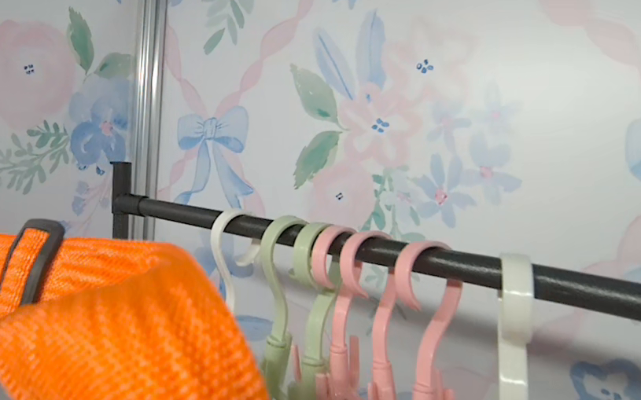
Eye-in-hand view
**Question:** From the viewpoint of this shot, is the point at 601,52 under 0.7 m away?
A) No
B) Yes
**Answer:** B

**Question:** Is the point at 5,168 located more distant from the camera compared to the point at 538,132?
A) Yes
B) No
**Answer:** A

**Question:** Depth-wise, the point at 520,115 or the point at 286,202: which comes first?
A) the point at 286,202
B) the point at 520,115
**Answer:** B

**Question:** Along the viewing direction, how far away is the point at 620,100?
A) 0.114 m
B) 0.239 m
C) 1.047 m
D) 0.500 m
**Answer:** D

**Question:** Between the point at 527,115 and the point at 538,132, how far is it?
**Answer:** 0.018 m

